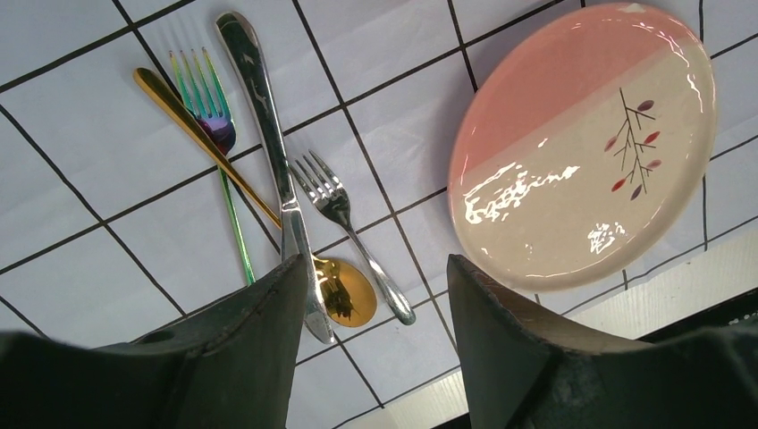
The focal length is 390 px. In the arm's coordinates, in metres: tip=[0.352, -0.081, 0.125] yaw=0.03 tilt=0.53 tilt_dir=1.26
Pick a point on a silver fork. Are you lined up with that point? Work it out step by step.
Silver fork: pixel (344, 215)
Where the gripper would land: (345, 180)
Error right in the picture ≈ -0.002 m
Error up in the picture ≈ -0.025 m
Picture right, in the arm's axes = (cos(yaw), sin(yaw)) = (cos(0.03), sin(0.03)) = (1.000, 0.030)
Picture up, in the arm's axes = (-sin(yaw), cos(yaw)) = (-0.030, 1.000)
Move = error right × picture right + error up × picture up = -0.002 × (1.000, 0.030) + (-0.025) × (-0.030, 1.000) = (-0.001, -0.025) m
Target = tip + move = (0.352, -0.081) + (-0.001, -0.025) = (0.351, -0.106) m
Distance to move = √((-0.001)² + (-0.025)²) = 0.025 m
Lined up (within 0.02 m)? 0.025 ≥ 0.02, so no
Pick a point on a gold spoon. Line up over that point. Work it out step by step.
Gold spoon: pixel (344, 296)
Where the gripper would land: (345, 180)
Error right in the picture ≈ -0.005 m
Error up in the picture ≈ -0.090 m
Picture right, in the arm's axes = (cos(yaw), sin(yaw)) = (cos(0.03), sin(0.03)) = (1.000, 0.030)
Picture up, in the arm's axes = (-sin(yaw), cos(yaw)) = (-0.030, 1.000)
Move = error right × picture right + error up × picture up = -0.005 × (1.000, 0.030) + (-0.090) × (-0.030, 1.000) = (-0.002, -0.090) m
Target = tip + move = (0.352, -0.081) + (-0.002, -0.090) = (0.350, -0.171) m
Distance to move = √((-0.002)² + (-0.090)²) = 0.090 m
Already lined up (within 0.02 m)? 0.090 ≥ 0.02, so no
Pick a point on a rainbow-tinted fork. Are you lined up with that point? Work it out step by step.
Rainbow-tinted fork: pixel (214, 125)
Where the gripper would land: (345, 180)
Error right in the picture ≈ -0.075 m
Error up in the picture ≈ 0.038 m
Picture right, in the arm's axes = (cos(yaw), sin(yaw)) = (cos(0.03), sin(0.03)) = (1.000, 0.030)
Picture up, in the arm's axes = (-sin(yaw), cos(yaw)) = (-0.030, 1.000)
Move = error right × picture right + error up × picture up = -0.075 × (1.000, 0.030) + 0.038 × (-0.030, 1.000) = (-0.076, 0.036) m
Target = tip + move = (0.352, -0.081) + (-0.076, 0.036) = (0.276, -0.045) m
Distance to move = √((-0.076)² + 0.036²) = 0.084 m
Lined up (within 0.02 m)? 0.084 ≥ 0.02, so no
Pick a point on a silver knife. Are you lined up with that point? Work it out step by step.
Silver knife: pixel (269, 152)
Where the gripper would land: (345, 180)
Error right in the picture ≈ -0.045 m
Error up in the picture ≈ 0.021 m
Picture right, in the arm's axes = (cos(yaw), sin(yaw)) = (cos(0.03), sin(0.03)) = (1.000, 0.030)
Picture up, in the arm's axes = (-sin(yaw), cos(yaw)) = (-0.030, 1.000)
Move = error right × picture right + error up × picture up = -0.045 × (1.000, 0.030) + 0.021 × (-0.030, 1.000) = (-0.046, 0.020) m
Target = tip + move = (0.352, -0.081) + (-0.046, 0.020) = (0.306, -0.061) m
Distance to move = √((-0.046)² + 0.020²) = 0.050 m
Lined up (within 0.02 m)? 0.050 ≥ 0.02, so no
